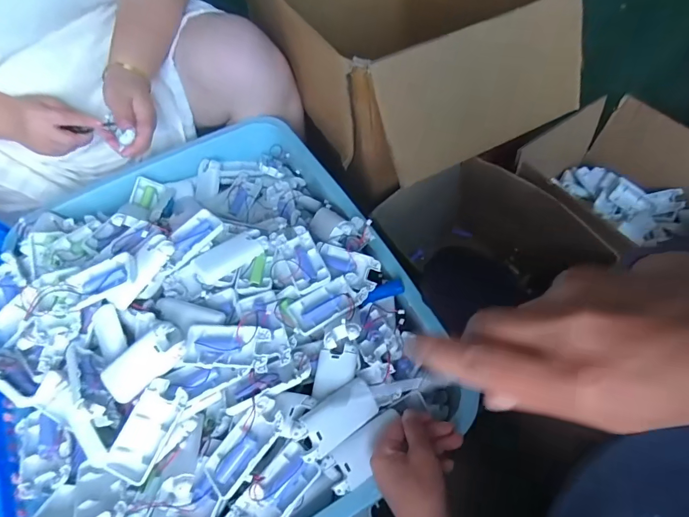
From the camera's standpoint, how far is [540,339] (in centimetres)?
15.4

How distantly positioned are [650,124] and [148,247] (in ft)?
3.044

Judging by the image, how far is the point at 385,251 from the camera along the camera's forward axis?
1.782 feet

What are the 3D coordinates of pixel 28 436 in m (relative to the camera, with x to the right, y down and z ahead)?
(-0.337, 0.191, 0.469)

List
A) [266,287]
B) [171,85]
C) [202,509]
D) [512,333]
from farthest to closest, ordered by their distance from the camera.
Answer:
[171,85], [266,287], [202,509], [512,333]

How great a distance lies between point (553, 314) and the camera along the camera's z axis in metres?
0.154

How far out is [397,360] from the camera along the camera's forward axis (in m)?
0.492

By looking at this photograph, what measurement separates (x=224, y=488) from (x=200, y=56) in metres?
0.624

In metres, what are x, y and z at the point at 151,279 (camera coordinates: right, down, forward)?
(-0.227, 0.025, 0.504)

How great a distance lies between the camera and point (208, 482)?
415 mm

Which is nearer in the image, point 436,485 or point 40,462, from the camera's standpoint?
point 436,485

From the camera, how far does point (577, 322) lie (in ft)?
0.480

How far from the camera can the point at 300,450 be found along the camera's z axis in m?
0.418

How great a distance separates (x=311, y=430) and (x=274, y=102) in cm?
58.2

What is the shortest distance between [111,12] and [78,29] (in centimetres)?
5.7

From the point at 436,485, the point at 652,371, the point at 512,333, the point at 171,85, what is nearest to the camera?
the point at 652,371

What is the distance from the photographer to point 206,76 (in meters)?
0.702

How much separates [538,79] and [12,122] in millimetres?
845

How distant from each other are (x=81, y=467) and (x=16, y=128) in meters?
0.515

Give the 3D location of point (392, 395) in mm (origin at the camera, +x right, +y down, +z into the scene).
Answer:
(55, 154, 451)

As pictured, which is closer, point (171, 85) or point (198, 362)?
point (198, 362)

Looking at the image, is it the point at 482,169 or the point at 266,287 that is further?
the point at 482,169

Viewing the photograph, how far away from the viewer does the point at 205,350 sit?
18.12 inches
